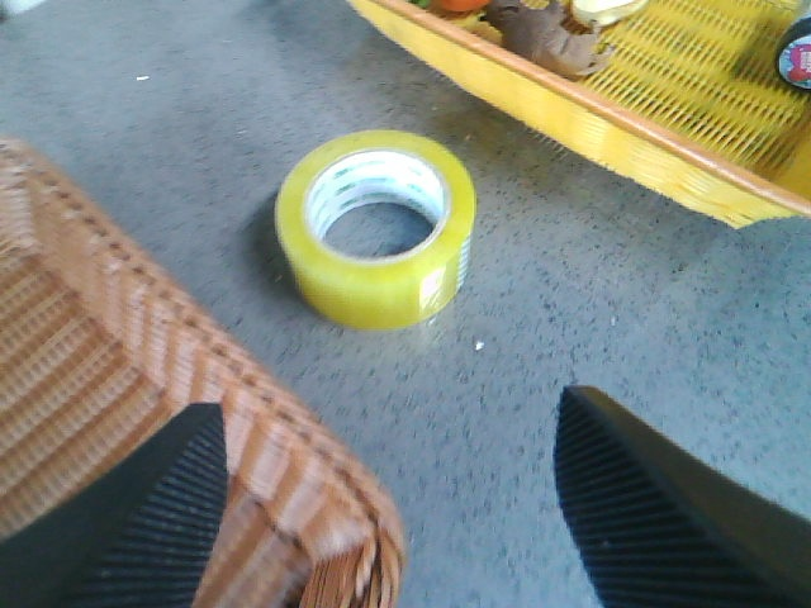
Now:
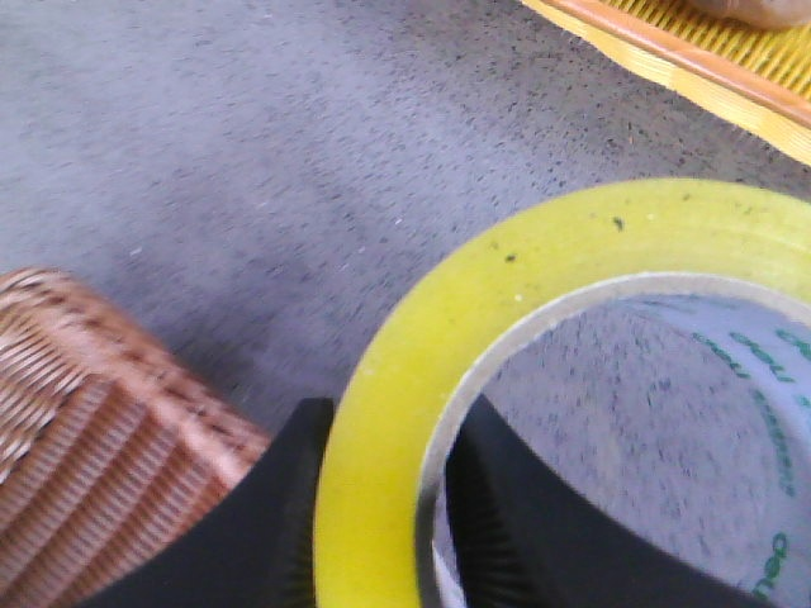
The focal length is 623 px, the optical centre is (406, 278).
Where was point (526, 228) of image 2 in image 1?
moved
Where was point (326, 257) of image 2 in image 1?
[232, 190]
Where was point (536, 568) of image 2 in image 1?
on the gripper
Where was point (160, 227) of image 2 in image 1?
[106, 160]
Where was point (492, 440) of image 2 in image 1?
on the gripper
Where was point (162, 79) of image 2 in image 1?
[137, 70]
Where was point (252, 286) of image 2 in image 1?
[169, 204]
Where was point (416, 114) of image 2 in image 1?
[320, 108]
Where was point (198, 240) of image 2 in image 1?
[134, 170]
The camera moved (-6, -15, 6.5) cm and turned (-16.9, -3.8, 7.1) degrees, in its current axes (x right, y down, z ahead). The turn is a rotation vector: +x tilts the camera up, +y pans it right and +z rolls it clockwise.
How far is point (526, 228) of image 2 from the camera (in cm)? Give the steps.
Match in image 1: it moved, so can't triangulate
Estimated depth ≈ 9.1 cm
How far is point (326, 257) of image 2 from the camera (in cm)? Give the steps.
Match in image 1: (232, 190)
Lens distortion: small
With the camera's turn undone = (232, 190) rotated by (16.9, 3.8, -7.1) degrees = (241, 14)
Disparity in y = 14 - 257 = -243 px
Pixels from centre = 14 - 278 = -264 px
Depth = (focal length × move down - pixels from centre × move ahead) / disparity = (623 × (-15) - (-264) × 6.5) / (-243) = (-9345 - (-1716)) / (-243) = -7629 / (-243) = 31.4 cm
